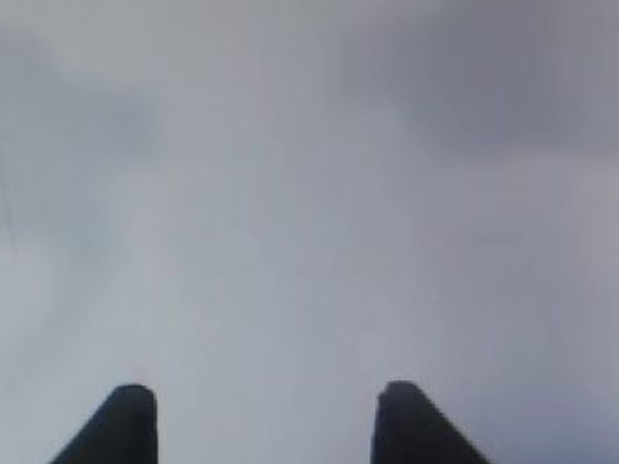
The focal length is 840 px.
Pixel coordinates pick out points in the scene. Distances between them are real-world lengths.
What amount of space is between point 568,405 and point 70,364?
0.173 metres

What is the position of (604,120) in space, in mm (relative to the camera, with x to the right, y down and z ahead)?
(102, -39, 299)

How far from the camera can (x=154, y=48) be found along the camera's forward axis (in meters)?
0.268

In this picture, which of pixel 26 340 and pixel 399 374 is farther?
pixel 399 374

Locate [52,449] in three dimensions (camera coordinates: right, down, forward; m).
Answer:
(-0.084, 0.071, 0.270)

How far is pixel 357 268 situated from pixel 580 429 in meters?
0.099

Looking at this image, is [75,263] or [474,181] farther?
[474,181]

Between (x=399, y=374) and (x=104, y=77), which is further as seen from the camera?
(x=399, y=374)

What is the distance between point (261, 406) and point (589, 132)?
14.7 cm

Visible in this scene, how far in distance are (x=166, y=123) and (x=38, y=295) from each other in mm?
69

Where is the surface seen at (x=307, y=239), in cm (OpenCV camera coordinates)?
(-0.1, 0.3, 28.2)

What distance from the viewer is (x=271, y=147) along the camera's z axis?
0.911ft

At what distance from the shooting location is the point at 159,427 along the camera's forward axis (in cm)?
27.7

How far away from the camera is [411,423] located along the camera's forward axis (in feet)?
0.342

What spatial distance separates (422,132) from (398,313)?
0.062 meters

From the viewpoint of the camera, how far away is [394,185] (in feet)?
0.941

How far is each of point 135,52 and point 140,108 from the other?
0.018 meters

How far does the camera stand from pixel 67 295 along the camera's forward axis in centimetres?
26.8

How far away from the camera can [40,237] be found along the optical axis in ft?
0.870

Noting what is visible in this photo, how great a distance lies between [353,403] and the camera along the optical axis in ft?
0.949

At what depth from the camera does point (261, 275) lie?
11.03 inches
